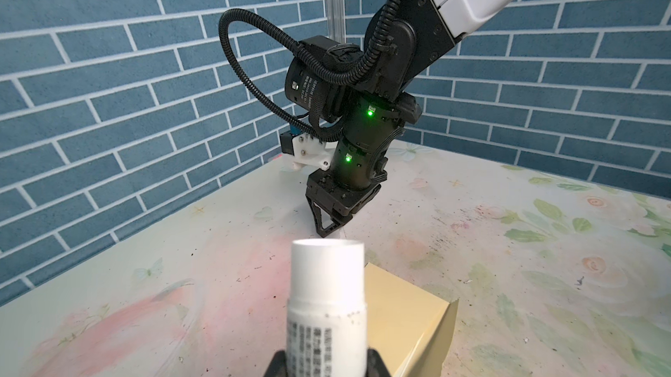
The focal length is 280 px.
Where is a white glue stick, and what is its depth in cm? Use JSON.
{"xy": [327, 311], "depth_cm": 7.5}
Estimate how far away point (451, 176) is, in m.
0.544
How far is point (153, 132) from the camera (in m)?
0.506
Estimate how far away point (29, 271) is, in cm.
43.7
